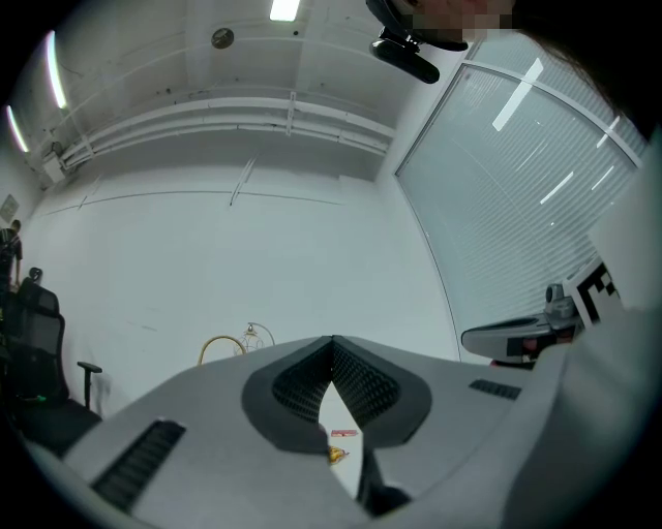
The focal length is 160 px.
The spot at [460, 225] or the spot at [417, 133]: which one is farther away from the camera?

the spot at [417, 133]

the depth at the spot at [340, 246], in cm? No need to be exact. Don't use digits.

one hundred ten centimetres

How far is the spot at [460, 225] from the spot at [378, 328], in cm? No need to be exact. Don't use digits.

seventy-seven centimetres

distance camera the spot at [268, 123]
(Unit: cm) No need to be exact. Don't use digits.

one hundred eight centimetres

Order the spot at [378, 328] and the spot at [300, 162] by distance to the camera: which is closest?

the spot at [378, 328]

